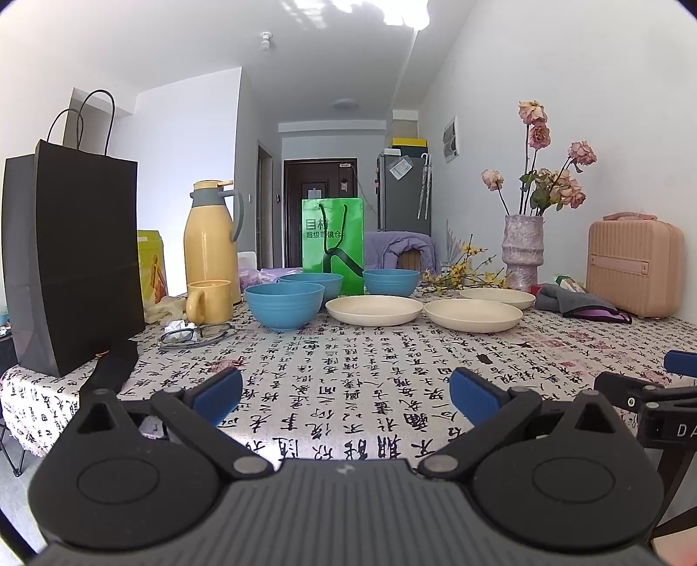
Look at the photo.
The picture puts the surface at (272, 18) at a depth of 1.92 metres.
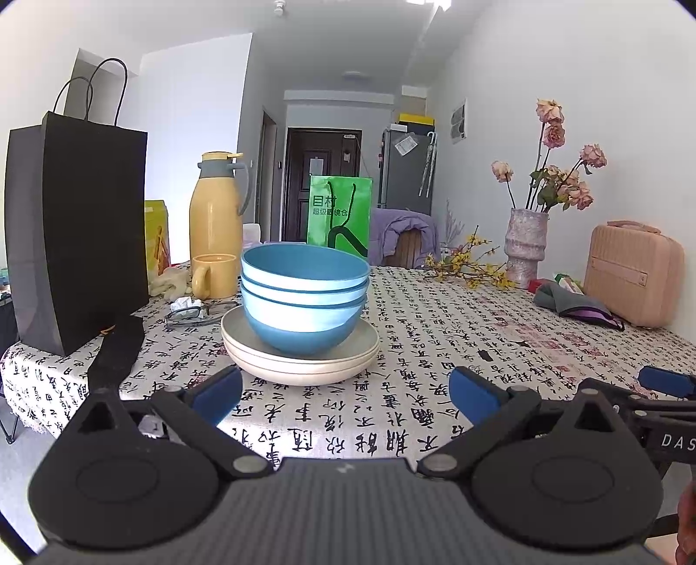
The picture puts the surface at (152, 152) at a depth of 2.72 metres.
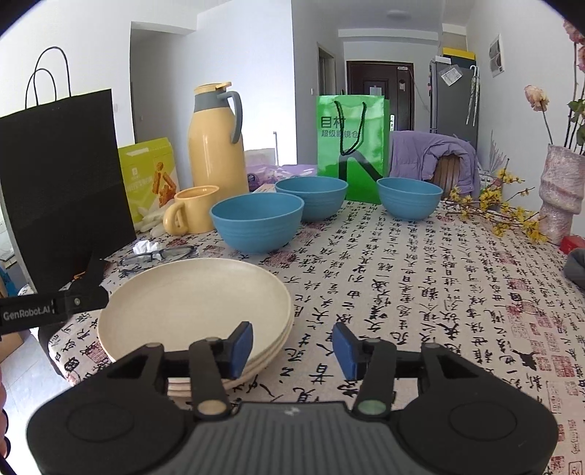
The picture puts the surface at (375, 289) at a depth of 0.34 metres.
